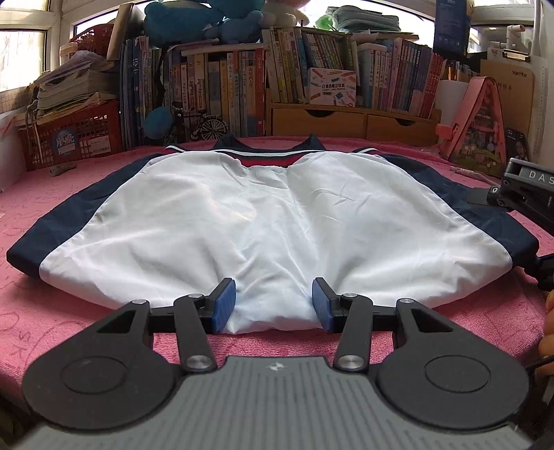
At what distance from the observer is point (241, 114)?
0.587 metres

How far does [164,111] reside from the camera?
0.506m

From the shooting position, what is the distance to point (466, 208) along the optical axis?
0.698 feet

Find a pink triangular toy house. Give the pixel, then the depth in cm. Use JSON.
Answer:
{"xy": [481, 138], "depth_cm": 44.2}

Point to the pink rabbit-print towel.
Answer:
[52, 312]

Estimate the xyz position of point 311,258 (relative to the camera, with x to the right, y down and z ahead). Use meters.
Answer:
(0.025, 0.024, 0.184)

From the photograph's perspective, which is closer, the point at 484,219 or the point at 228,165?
the point at 484,219

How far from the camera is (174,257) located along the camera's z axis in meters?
0.168

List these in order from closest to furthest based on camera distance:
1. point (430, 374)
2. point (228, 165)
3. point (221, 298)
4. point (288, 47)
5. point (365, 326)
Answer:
point (430, 374) → point (365, 326) → point (221, 298) → point (228, 165) → point (288, 47)

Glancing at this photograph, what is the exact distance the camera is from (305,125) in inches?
22.72

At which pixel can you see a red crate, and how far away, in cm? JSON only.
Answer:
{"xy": [69, 135], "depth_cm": 47.4}

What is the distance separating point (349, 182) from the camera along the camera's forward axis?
0.819 ft

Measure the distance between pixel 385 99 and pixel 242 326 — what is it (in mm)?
664

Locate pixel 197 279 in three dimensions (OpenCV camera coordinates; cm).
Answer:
(-5.1, 3.6, 16.0)

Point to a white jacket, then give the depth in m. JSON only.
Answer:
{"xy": [277, 215], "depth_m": 0.227}

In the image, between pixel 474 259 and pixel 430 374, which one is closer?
pixel 430 374

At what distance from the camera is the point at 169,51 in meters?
0.468

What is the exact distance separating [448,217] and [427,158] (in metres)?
0.374

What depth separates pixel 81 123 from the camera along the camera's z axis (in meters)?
0.468

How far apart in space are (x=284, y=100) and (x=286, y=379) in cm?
65.9

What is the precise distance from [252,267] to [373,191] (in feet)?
0.478
